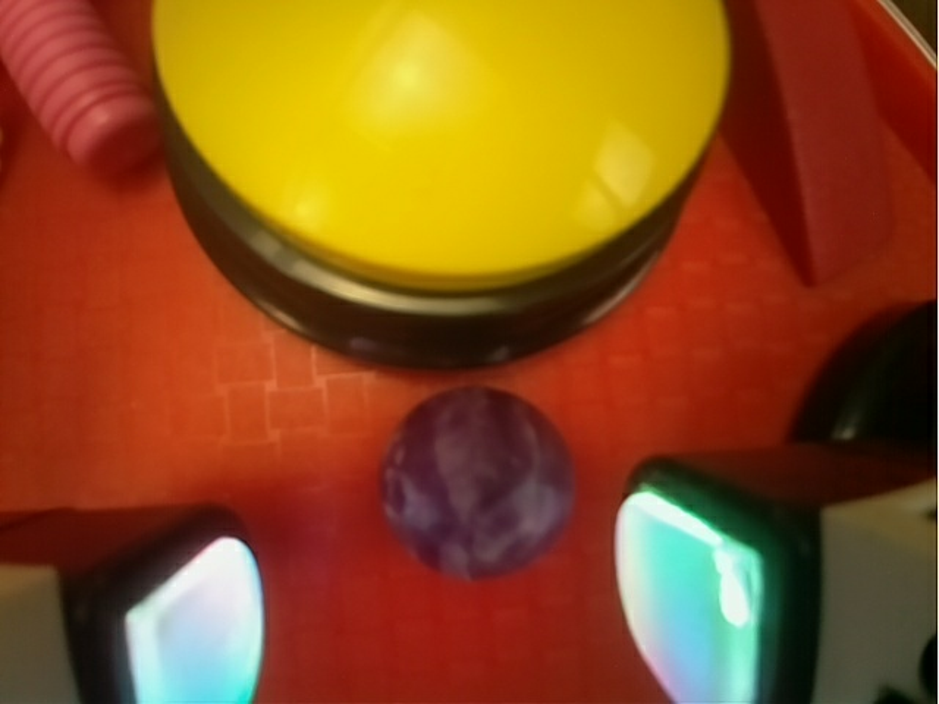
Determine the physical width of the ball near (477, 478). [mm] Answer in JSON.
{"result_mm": 25}
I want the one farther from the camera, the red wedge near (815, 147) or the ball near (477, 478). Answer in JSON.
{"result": "red wedge"}
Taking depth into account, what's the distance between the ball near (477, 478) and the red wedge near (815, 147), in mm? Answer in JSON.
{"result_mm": 86}
